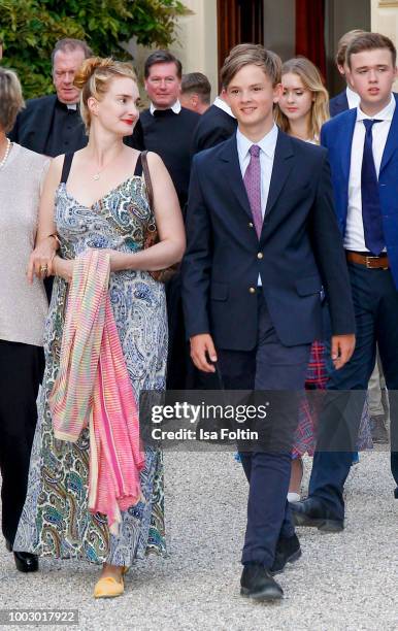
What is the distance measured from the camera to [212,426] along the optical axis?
852 cm

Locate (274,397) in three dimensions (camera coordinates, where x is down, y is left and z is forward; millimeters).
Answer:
(306, -283, 5688)

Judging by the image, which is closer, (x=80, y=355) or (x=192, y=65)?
(x=80, y=355)

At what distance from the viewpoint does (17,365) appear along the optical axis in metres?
6.01

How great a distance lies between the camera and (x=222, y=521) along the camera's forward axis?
6.84m

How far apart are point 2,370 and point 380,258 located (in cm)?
182

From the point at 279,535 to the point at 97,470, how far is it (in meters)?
0.81

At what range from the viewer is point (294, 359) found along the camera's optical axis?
5.70 meters

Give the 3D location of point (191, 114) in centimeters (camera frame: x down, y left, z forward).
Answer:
(-122, 5, 927)

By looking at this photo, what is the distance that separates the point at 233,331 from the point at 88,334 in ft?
1.79

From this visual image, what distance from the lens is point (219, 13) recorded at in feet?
41.0

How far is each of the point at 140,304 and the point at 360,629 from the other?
1.50 meters

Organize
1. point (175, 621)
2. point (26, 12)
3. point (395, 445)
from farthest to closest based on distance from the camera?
point (26, 12), point (395, 445), point (175, 621)

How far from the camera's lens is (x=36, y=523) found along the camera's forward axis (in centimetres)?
596

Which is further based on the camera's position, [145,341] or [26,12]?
[26,12]

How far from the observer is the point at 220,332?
5793 mm

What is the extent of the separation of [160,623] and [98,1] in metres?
6.97

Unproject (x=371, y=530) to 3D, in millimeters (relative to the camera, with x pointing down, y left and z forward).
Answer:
(941, -756, 6664)

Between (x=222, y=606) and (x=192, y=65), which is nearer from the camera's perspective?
(x=222, y=606)

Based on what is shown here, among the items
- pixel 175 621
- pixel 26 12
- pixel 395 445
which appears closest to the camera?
pixel 175 621

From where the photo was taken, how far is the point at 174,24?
1205cm

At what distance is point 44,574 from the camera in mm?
6055

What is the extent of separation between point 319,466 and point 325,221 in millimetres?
1540
